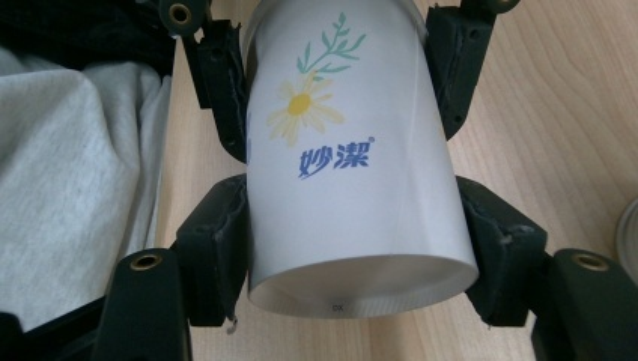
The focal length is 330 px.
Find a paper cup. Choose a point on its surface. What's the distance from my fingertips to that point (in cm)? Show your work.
Where the fingertips would meet: pixel (344, 199), depth ≈ 11.2 cm
Paper cup: pixel (361, 247), depth ≈ 5.9 cm
Ahead = object depth − fingertip depth = 5.9 − 11.2 = -5.3 cm
Right of the fingertips ≈ -0.1 cm
Down from the fingertips ≈ 0.6 cm
Distance = √(ahead² + right² + down²) = √((-5.3)² + (-0.1)² + 0.6²) = 5.3 cm
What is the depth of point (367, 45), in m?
0.075
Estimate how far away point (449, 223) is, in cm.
6.8
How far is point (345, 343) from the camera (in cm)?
15.2
